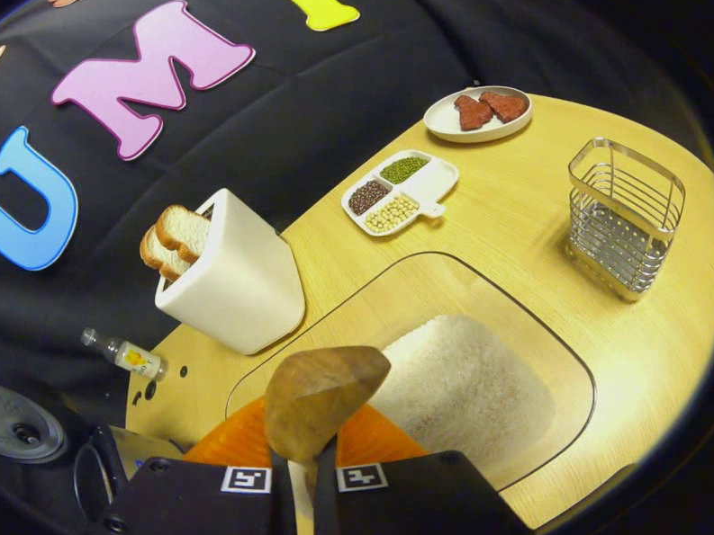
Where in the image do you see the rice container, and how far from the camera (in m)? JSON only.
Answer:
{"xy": [532, 337], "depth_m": 0.210}

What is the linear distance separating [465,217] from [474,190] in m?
0.054

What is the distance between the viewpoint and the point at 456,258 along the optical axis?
1.011ft

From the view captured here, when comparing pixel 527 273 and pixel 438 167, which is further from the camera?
pixel 438 167

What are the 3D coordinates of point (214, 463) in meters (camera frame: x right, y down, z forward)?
(-0.041, 0.073, 0.064)

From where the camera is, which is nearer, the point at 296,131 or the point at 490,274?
the point at 490,274

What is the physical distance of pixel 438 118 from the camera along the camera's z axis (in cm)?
48.2

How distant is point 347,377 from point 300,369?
0.016 metres

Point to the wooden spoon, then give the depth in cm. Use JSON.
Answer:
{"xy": [320, 400], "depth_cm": 8.1}

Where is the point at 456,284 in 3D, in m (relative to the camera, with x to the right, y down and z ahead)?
(0.104, 0.020, 0.289)

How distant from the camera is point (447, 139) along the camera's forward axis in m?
0.432

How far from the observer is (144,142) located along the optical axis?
383 mm

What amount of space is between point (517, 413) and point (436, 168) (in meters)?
0.375

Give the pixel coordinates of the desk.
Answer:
(622, 355)

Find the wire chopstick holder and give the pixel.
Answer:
[625, 216]

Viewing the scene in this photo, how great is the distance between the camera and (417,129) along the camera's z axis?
0.531 metres

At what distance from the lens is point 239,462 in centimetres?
6.8

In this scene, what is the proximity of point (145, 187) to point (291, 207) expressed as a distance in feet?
1.038

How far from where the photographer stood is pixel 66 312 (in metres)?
0.407

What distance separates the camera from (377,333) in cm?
30.1

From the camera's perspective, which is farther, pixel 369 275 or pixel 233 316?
pixel 369 275
